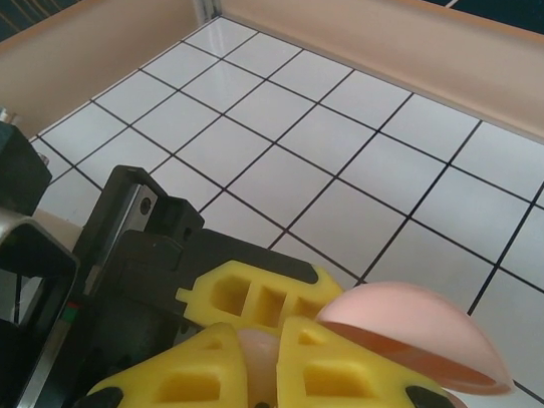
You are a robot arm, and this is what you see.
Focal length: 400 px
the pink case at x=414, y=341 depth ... 8.7 centimetres.
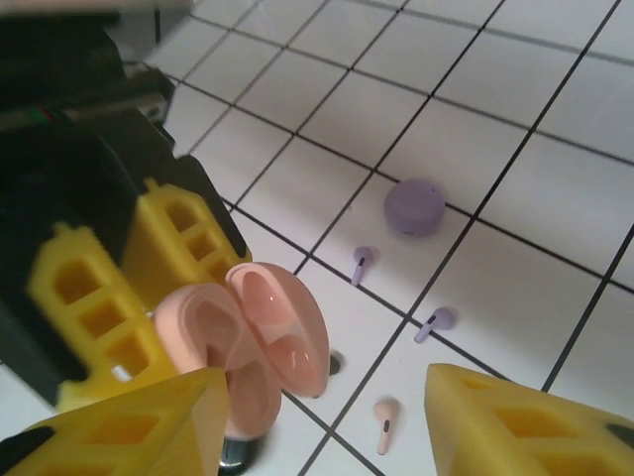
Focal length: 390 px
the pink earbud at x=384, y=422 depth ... 26.8 centimetres.
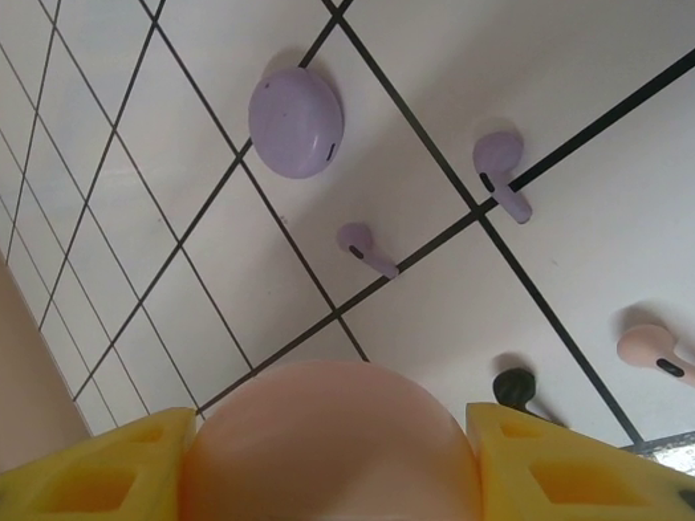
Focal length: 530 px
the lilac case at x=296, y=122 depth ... 22.0 centimetres.
